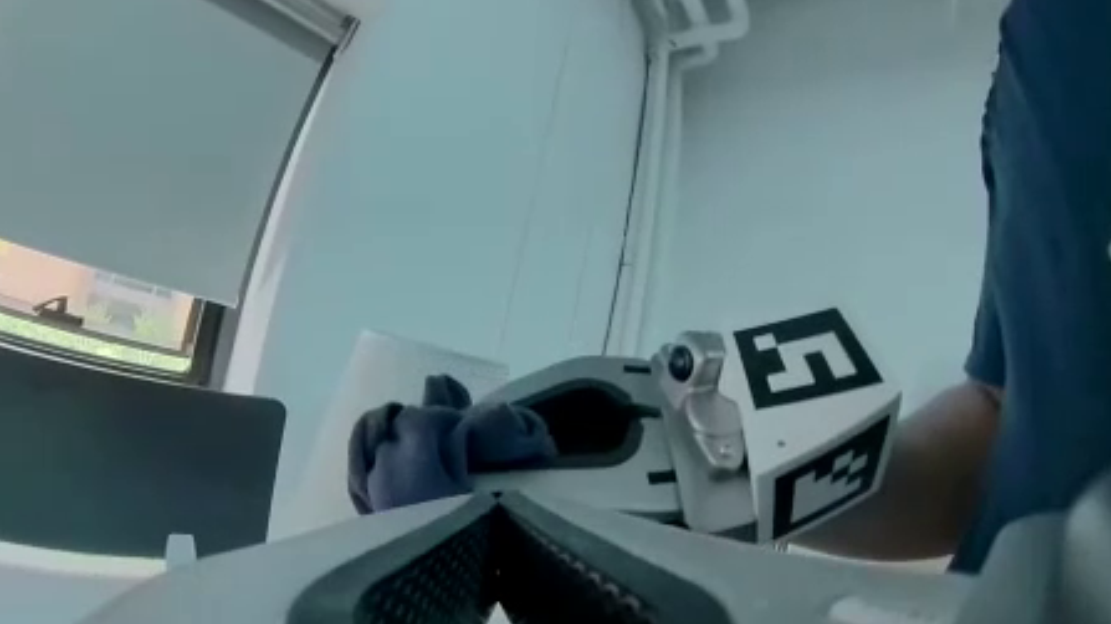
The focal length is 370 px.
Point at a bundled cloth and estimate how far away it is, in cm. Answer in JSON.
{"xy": [413, 448], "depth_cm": 13.2}
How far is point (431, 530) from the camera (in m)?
0.080
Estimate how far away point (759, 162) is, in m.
1.266
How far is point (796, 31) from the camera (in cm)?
123.1
